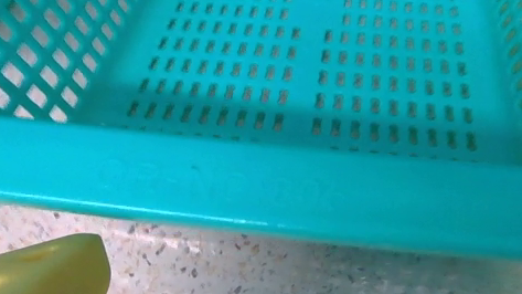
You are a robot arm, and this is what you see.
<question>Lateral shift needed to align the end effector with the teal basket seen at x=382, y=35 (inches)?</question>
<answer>Best guess: 1.4 in to the right.</answer>
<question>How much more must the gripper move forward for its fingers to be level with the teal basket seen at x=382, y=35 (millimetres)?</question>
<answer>The teal basket seen at x=382, y=35 is 167 mm ahead.</answer>
